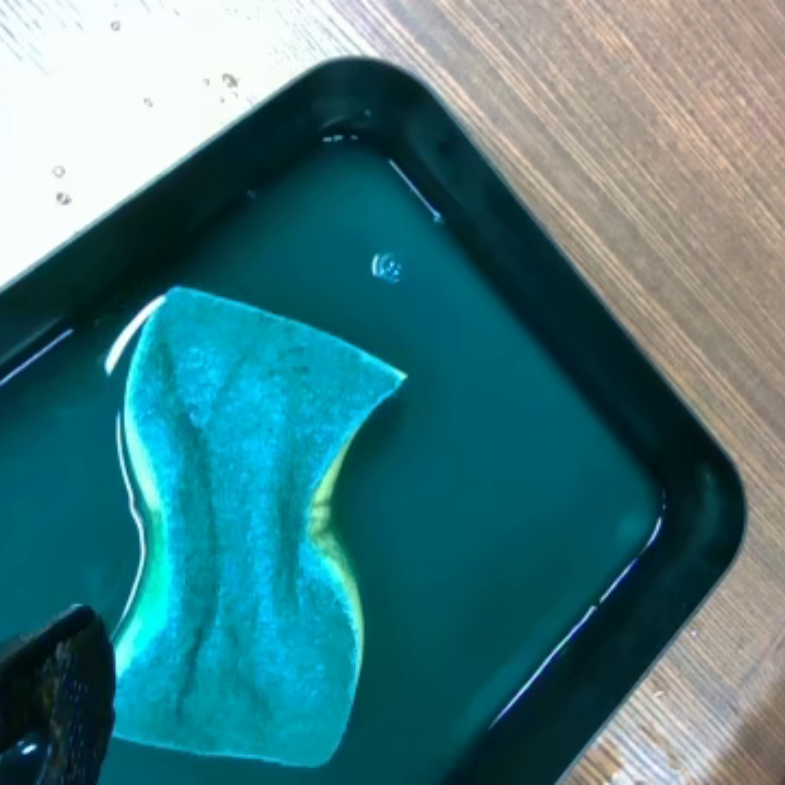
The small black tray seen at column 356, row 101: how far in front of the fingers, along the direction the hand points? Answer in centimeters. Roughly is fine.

16 centimeters.

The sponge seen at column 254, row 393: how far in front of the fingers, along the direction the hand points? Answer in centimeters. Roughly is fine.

9 centimeters.

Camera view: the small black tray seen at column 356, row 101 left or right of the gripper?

Left.

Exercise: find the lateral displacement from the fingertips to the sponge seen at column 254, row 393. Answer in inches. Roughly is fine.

Left: 2 inches.

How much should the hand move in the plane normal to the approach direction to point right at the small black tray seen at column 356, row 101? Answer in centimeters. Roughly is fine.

Left: 3 centimeters, up: 6 centimeters.

